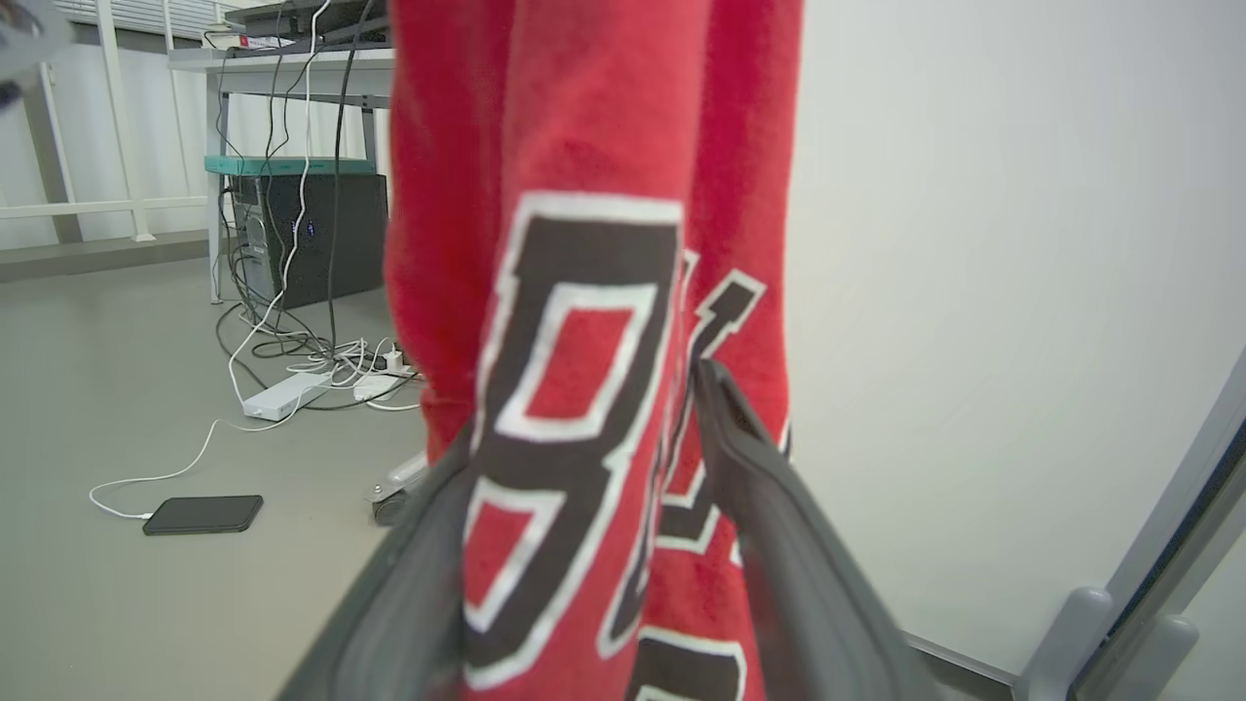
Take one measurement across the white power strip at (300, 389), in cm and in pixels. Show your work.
Actual size ~ 21.5 cm
Edges: (249, 417), (330, 374)
Size in pixels = sqrt((330 - 249)**2 + (417 - 374)**2) = 92 px
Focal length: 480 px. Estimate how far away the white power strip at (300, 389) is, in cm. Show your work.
Depth = focal length * actual size / size in pixels = 480 * 21.5 / 92 = 112.2 cm
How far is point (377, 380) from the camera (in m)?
1.269
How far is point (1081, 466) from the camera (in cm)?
48.5
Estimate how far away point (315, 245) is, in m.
1.701
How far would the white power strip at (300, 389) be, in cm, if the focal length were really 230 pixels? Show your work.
Depth = focal length * actual size / size in pixels = 230 * 21.5 / 92 = 53.8 cm
